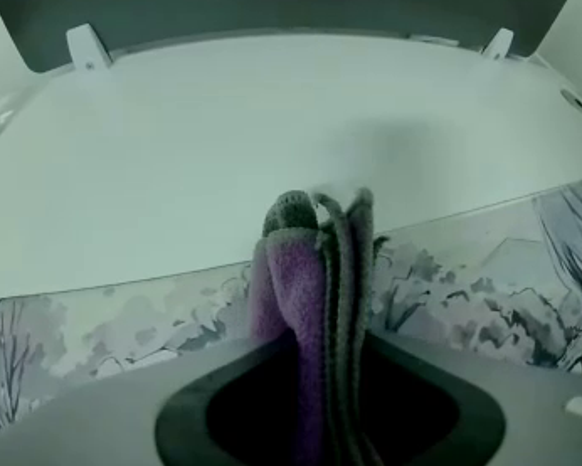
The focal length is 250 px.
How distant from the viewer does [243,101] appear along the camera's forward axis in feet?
0.68

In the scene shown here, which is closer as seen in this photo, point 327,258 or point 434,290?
point 327,258

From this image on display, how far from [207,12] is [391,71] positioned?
220mm

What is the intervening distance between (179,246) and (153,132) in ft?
0.36

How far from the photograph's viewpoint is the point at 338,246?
0.312 ft

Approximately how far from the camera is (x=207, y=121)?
0.639 feet

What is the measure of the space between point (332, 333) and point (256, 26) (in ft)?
1.08

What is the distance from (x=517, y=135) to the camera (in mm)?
204

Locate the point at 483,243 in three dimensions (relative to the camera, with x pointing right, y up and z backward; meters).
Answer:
(0.135, -0.009, -0.149)

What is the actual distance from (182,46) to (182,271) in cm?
28.1

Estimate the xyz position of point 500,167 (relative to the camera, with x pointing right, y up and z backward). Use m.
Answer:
(0.191, 0.058, -0.181)

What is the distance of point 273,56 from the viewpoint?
0.799ft

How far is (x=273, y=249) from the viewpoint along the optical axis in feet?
0.34

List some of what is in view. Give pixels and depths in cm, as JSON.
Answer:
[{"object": "cloth", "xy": [293, 273], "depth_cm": 9.9}]

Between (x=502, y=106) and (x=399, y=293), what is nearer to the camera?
(x=399, y=293)

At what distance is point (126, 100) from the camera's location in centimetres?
21.1

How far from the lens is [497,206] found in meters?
0.16

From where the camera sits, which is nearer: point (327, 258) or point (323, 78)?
point (327, 258)
